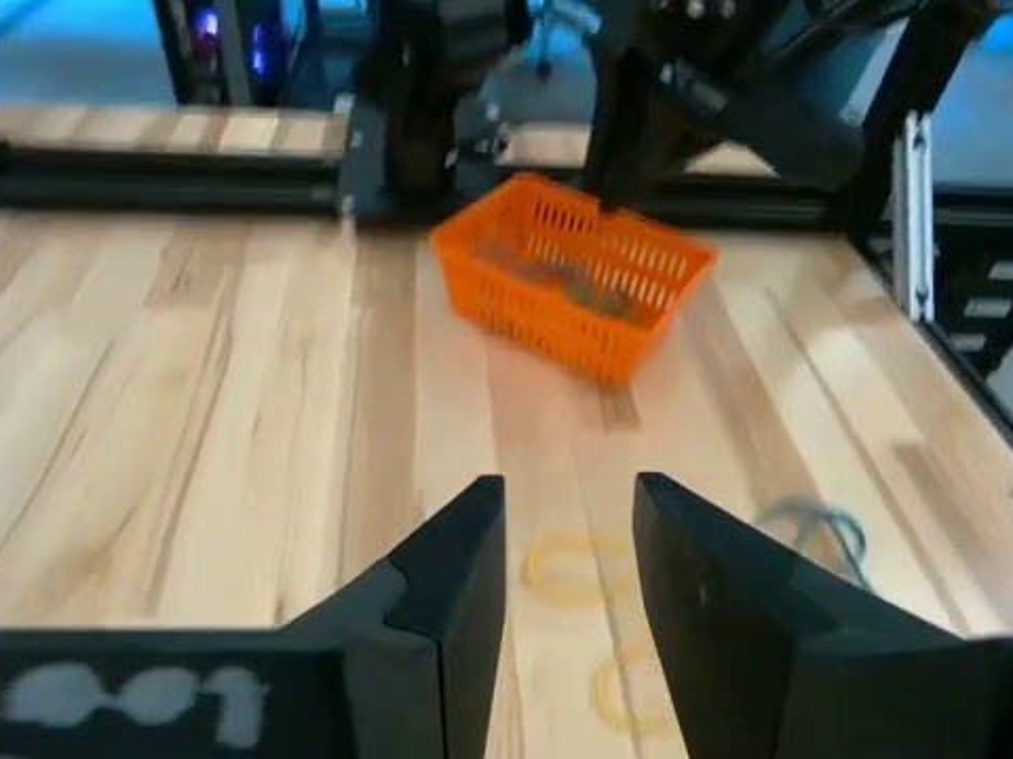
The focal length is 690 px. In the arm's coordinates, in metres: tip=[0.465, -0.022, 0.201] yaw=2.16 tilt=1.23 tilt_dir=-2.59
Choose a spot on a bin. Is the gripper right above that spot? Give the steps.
Bin: pixel (570, 268)
Spot straight below the gripper: below the picture
Offset right in the picture: about 0.045 m
Offset up in the picture: about 0.367 m
Picture right, in the arm's axes = (cos(yaw), sin(yaw)) = (cos(2.16), sin(2.16)) = (-0.556, 0.831)
Picture up, in the arm's axes = (-sin(yaw), cos(yaw)) = (-0.831, -0.556)
Move = offset right * picture right + offset up * picture up = 0.045 * (-0.556, 0.831) + 0.367 * (-0.831, -0.556) = (-0.330, -0.167) m
Target = tip + move = (0.465, -0.022) + (-0.330, -0.167) = (0.135, -0.189) m
Distance to move = sqrt((-0.330)^2 + (-0.167)^2) = 0.370 m
Lined up (within 0.02 m)? 0.370 >= 0.02, so no
